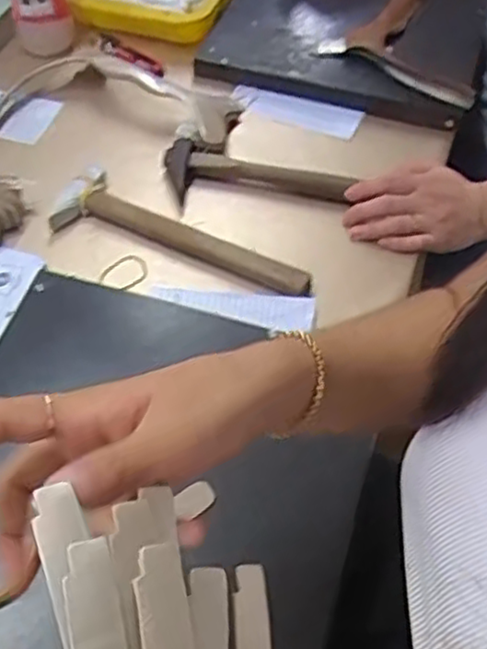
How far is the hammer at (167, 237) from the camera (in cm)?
64.2
